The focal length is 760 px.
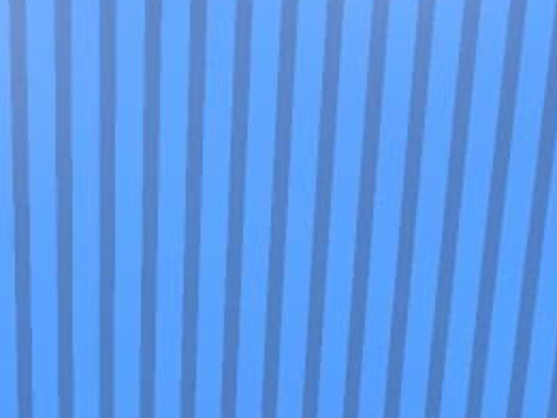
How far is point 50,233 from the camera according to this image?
6.79 inches

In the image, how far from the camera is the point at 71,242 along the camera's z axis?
172mm

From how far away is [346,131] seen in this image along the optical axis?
0.532 feet

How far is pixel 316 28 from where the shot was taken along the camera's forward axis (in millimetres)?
161

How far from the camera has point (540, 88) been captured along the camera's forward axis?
15.6 centimetres

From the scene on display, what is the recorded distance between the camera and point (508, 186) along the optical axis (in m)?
0.158

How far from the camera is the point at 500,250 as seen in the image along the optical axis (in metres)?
0.159

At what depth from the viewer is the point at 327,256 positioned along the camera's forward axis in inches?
6.48

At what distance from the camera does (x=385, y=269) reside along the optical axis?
16.3cm
